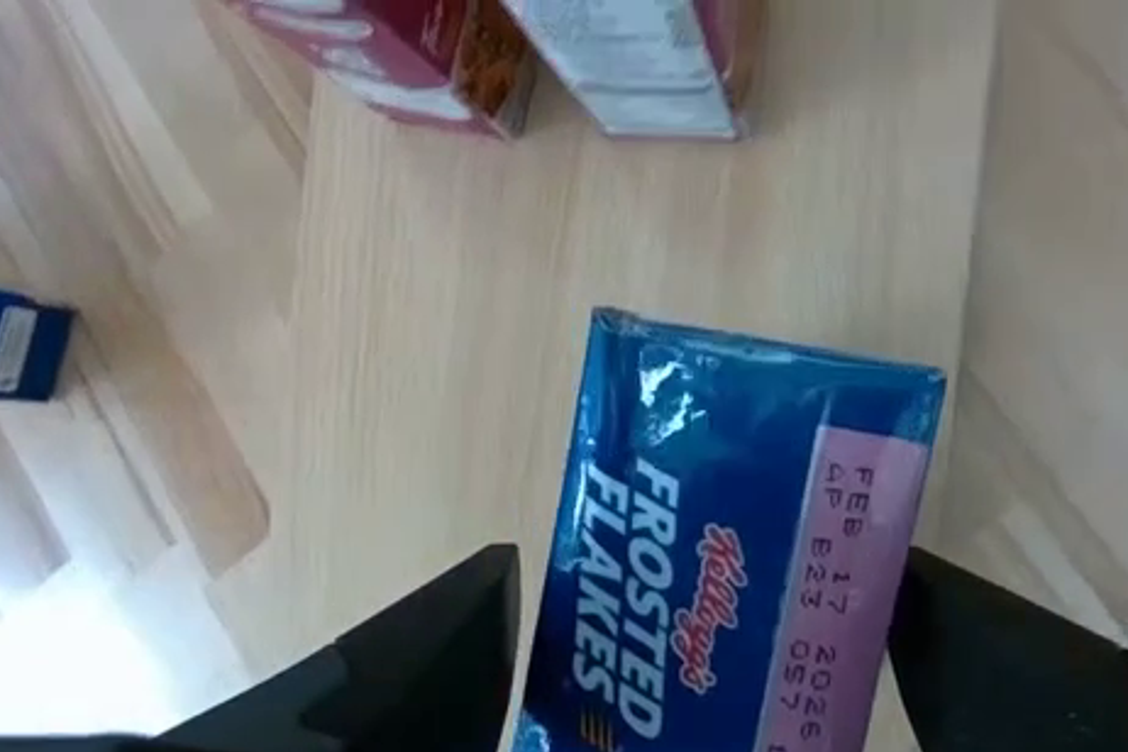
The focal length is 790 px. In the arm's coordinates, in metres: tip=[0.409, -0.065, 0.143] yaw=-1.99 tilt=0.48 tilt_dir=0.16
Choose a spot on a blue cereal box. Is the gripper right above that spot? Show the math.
Blue cereal box: pixel (750, 443)
Where the gripper would land: (713, 584)
Offset right in the image: about 0.008 m
Offset up in the image: about 0.019 m
Image right, in the arm's axes = (cos(yaw), sin(yaw)) = (cos(-1.99), sin(-1.99)) = (-0.407, -0.913)
Image up, in the arm's axes = (-sin(yaw), cos(yaw)) = (0.913, -0.407)
Move = offset right * image right + offset up * image up = 0.008 * (-0.407, -0.913) + 0.019 * (0.913, -0.407) = (0.014, -0.015) m
Goal = tip + move = (0.409, -0.065) + (0.014, -0.015) = (0.423, -0.080) m
Distance to move = sqrt(0.014^2 + (-0.015)^2) = 0.021 m
Lined up (within 0.02 m)? 0.021 >= 0.02, so no
